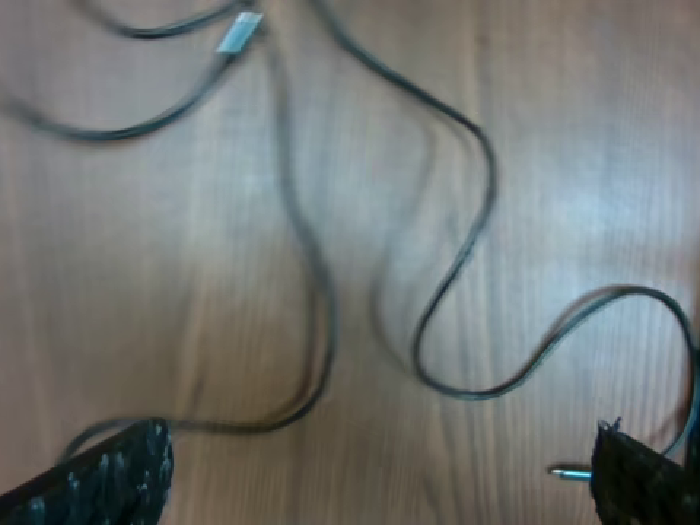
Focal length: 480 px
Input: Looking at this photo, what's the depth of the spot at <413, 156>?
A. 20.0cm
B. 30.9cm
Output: B
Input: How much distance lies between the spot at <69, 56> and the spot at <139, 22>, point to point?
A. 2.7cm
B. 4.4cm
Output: B
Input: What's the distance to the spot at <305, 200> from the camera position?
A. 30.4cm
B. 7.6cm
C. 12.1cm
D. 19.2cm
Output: A
